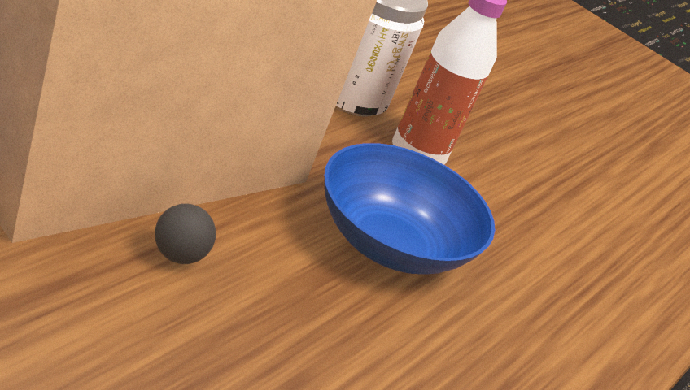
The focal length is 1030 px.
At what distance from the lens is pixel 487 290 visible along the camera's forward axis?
0.83 meters

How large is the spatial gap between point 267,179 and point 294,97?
0.266ft

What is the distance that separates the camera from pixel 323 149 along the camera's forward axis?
3.001ft

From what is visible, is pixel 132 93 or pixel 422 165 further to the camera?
pixel 422 165

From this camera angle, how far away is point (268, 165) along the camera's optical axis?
0.82 m

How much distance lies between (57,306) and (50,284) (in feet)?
0.07

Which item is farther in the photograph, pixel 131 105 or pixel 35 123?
pixel 131 105

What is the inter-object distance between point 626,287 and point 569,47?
0.47 metres

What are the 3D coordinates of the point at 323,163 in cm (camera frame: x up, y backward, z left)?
(2.7, -89.6, 1.9)

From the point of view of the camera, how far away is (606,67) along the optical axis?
1276mm

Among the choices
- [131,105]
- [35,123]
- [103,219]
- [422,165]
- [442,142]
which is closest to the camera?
[35,123]

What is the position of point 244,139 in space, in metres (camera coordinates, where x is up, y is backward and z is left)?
(0.042, -0.778, 0.076)

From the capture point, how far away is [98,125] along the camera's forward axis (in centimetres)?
67.4

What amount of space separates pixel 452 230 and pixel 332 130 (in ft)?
0.53

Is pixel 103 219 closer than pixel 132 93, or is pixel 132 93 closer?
pixel 132 93

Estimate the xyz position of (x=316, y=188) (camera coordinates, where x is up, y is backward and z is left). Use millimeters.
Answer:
(6, -864, 23)

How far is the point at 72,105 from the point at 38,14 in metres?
0.06

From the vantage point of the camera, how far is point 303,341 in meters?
0.71

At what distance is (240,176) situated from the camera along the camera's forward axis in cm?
80.5

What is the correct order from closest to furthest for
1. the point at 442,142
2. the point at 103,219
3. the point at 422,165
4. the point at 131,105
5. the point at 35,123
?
the point at 35,123, the point at 131,105, the point at 103,219, the point at 422,165, the point at 442,142

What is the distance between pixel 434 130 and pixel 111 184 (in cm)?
32.2

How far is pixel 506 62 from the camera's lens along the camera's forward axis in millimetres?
1187

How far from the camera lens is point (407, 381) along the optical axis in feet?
2.35
